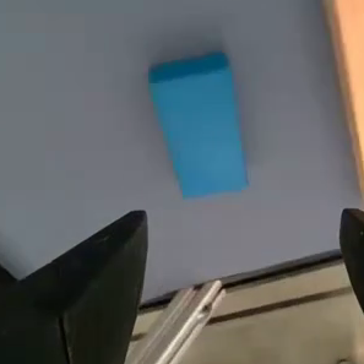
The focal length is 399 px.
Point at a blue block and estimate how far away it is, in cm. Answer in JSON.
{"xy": [200, 124], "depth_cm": 14.6}
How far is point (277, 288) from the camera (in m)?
0.257
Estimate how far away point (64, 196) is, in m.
0.176
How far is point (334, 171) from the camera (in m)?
0.190
